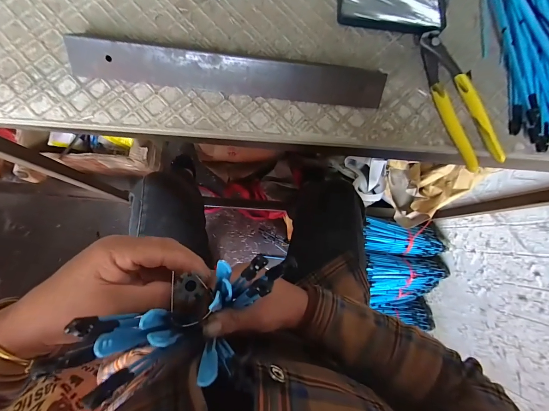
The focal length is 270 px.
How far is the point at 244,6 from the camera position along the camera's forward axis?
0.304 m

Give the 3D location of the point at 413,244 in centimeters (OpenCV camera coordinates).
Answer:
(44.5, 12.7, 86.0)

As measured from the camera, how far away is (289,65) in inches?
10.67

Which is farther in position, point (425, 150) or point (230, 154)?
point (230, 154)

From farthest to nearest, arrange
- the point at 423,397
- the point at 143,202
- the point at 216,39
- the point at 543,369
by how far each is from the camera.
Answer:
1. the point at 543,369
2. the point at 143,202
3. the point at 216,39
4. the point at 423,397

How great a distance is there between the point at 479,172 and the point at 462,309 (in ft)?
1.407

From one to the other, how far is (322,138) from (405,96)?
114 millimetres

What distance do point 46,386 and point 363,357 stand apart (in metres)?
0.662

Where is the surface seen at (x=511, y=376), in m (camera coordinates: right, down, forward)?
(0.589, 0.425, 0.665)

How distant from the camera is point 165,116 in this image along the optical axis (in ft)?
0.899

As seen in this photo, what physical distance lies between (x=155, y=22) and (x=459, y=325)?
1.071m

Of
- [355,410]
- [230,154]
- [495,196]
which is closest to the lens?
[355,410]

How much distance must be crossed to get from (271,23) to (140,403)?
384mm

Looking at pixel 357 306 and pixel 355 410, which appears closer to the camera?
pixel 355 410

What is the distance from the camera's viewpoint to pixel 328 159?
2.941 feet

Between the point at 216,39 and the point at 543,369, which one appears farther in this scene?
the point at 543,369

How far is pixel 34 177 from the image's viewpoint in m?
0.826

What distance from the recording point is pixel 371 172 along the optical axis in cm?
84.8

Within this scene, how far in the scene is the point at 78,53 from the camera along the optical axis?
0.842 ft

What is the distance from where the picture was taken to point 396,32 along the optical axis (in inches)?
12.56

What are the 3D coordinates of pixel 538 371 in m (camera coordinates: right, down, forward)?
(0.603, 0.381, 0.613)

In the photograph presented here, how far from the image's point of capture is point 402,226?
0.861 m

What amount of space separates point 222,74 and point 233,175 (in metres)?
0.756
